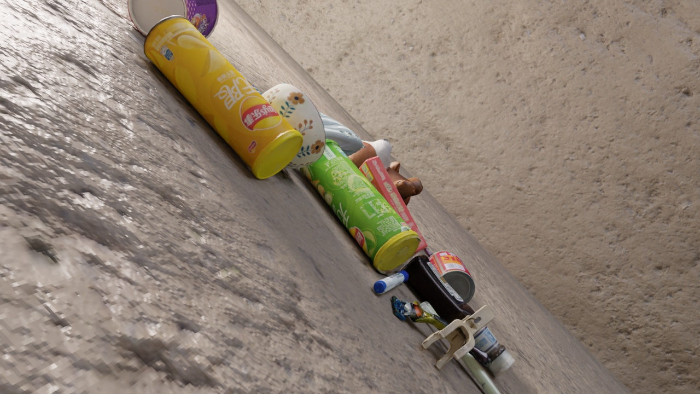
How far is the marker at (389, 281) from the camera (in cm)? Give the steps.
Edges: (373, 290), (408, 275)
Physical size across the view ≈ 4.9 cm
Apparent size = √((408 - 373)² + (290 - 275)²) = 38 px
Focal length ≈ 500 px
Depth = focal length × physical size / apparent size = 500 × 4.9 / 38 = 64.5 cm
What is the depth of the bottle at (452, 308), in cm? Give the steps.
Edges: (410, 261), (505, 370)
Physical size across the view ≈ 21.0 cm
Apparent size = √((505 - 410)² + (370 - 261)²) = 145 px
Depth = focal length × physical size / apparent size = 500 × 21.0 / 145 = 72.4 cm
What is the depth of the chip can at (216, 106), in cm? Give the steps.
Edges: (152, 27), (287, 165)
Physical size across the view ≈ 22.7 cm
Apparent size = √((287 - 152)² + (165 - 27)²) = 193 px
Depth = focal length × physical size / apparent size = 500 × 22.7 / 193 = 58.8 cm
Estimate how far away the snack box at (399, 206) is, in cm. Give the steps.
Edges: (366, 159), (426, 248)
Physical size across the view ≈ 15.9 cm
Apparent size = √((426 - 366)² + (248 - 159)²) = 107 px
Depth = focal length × physical size / apparent size = 500 × 15.9 / 107 = 74.3 cm
